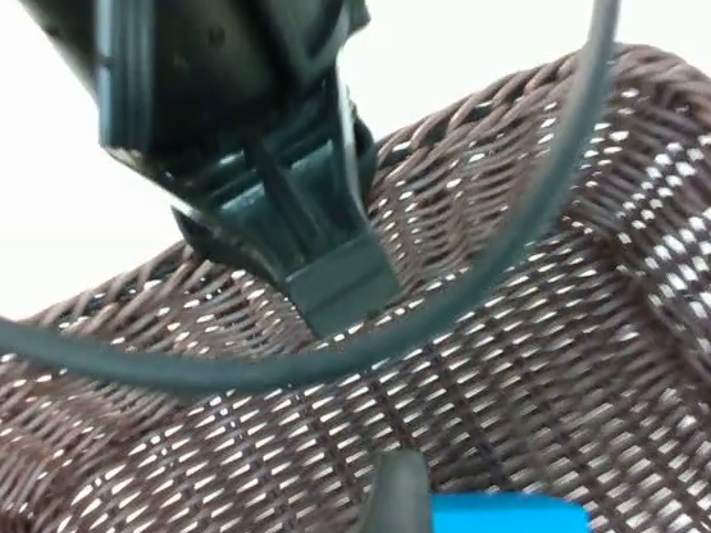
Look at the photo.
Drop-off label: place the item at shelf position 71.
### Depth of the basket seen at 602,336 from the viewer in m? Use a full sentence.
The camera's distance to the basket seen at 602,336 comes out to 0.360 metres.

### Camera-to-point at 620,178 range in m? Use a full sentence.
In this image, the depth of the point at 620,178 is roughly 0.332 metres.

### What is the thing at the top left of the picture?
It is a dark, shiny mechanical part that looks like part of a robot gripper.

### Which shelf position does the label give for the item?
Shelf position 71.

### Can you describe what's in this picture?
A dark gripper and a curved grey cable are seen close up over a brown woven basket, with a bright blue object partly in view at the bottom.

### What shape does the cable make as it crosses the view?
It makes a wide, U-like curve.

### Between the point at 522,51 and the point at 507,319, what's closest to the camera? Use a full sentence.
Comparing the point at 522,51 with the point at 507,319, the nearer to the camera is the point at 507,319.

